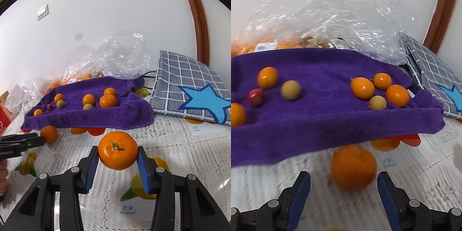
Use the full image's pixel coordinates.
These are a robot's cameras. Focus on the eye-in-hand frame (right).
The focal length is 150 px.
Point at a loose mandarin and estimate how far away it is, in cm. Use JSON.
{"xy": [353, 167], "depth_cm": 11.7}
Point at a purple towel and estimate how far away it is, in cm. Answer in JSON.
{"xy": [303, 128], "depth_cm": 12.8}
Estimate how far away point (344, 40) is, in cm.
29.6
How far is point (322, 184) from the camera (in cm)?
13.2
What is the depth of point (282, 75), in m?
0.229
